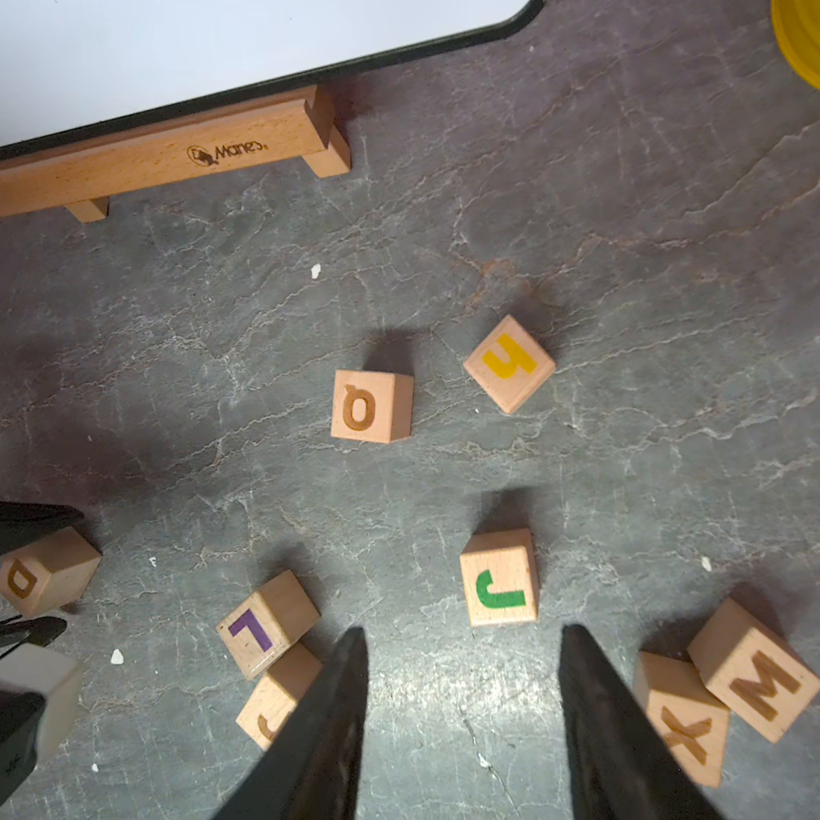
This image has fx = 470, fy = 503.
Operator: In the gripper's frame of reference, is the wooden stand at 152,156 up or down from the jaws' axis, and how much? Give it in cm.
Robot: 8.1 cm up
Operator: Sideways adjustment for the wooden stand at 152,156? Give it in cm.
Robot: 13.9 cm to the left
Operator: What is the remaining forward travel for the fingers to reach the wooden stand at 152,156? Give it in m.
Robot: Approx. 0.167 m
